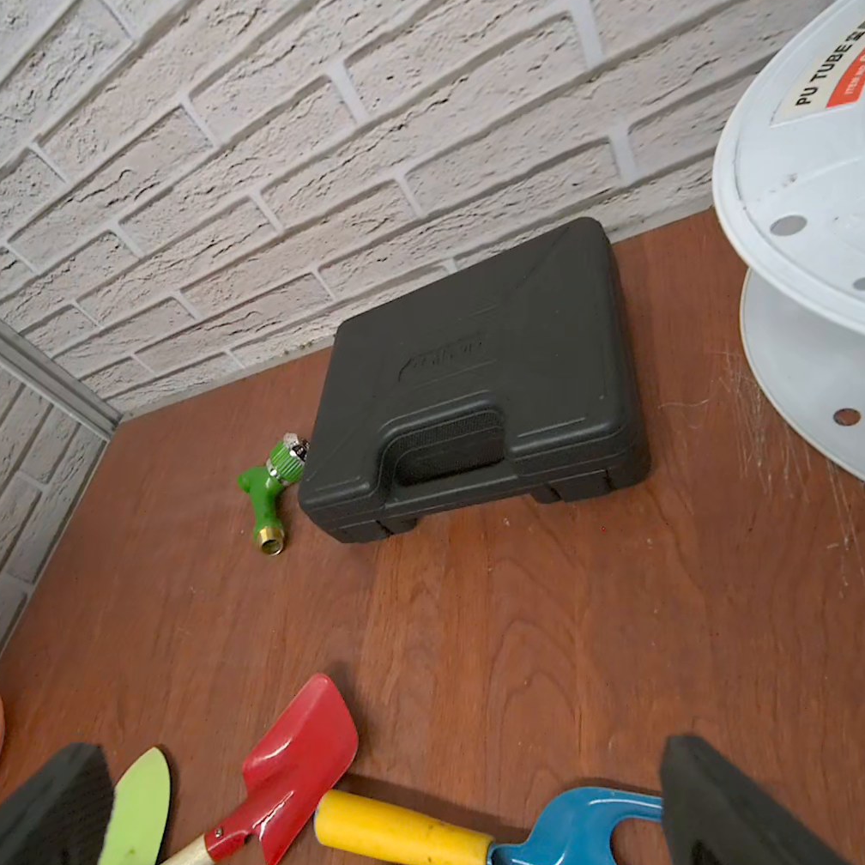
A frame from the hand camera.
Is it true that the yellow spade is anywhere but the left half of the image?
no
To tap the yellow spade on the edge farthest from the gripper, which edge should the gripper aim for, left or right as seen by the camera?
left
